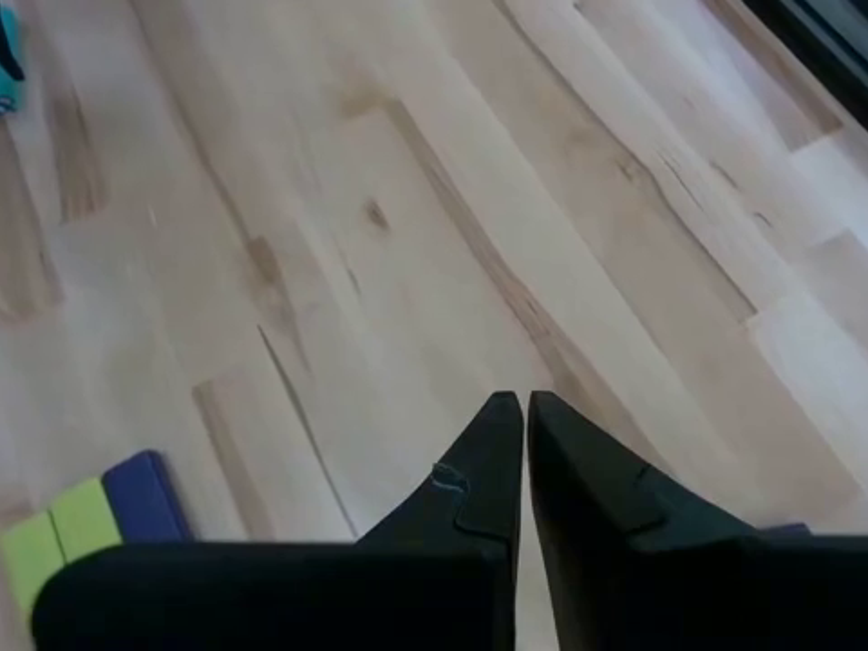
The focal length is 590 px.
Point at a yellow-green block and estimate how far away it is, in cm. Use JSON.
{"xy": [85, 527], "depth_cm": 26.6}
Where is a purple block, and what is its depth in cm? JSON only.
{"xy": [138, 485], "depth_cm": 27.2}
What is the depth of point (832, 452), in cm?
28.2
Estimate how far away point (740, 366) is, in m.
0.30
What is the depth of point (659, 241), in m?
0.32
